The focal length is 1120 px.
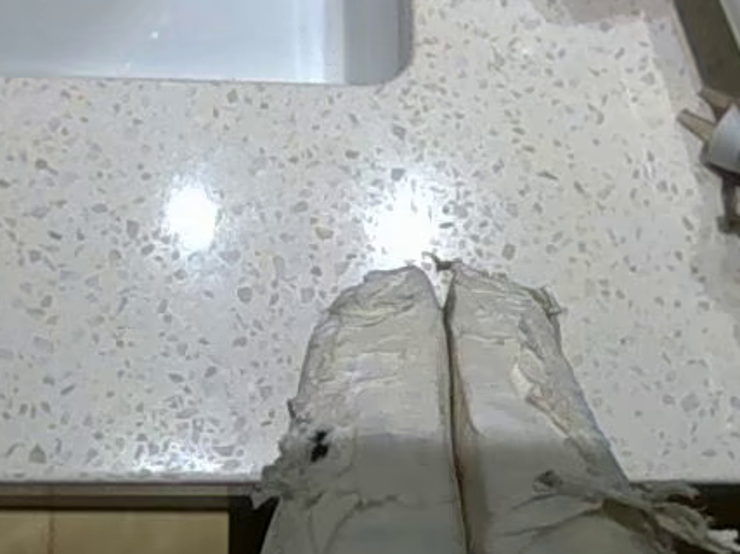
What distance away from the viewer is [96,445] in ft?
1.015

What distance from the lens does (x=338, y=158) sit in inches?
13.83

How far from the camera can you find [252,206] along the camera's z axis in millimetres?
342

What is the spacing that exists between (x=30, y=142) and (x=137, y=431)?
9.6 cm

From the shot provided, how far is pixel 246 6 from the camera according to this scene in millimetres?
485

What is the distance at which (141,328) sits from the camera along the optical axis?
0.323 meters

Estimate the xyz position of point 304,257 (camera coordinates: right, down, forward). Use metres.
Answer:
(-0.020, -0.006, 0.338)

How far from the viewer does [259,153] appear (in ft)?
1.143

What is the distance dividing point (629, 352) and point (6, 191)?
0.638 feet

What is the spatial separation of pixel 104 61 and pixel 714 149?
0.248m

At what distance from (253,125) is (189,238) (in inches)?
1.69

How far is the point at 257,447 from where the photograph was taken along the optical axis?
315mm

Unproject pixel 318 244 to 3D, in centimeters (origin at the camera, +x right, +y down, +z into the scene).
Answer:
(-1.6, -0.9, 34.0)

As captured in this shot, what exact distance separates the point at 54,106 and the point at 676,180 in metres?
0.198

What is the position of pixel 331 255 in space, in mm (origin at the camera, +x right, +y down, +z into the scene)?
(-12, -6, 339)

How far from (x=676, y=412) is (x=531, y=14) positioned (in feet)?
0.460

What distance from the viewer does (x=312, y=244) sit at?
340 millimetres

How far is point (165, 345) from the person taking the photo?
323 mm
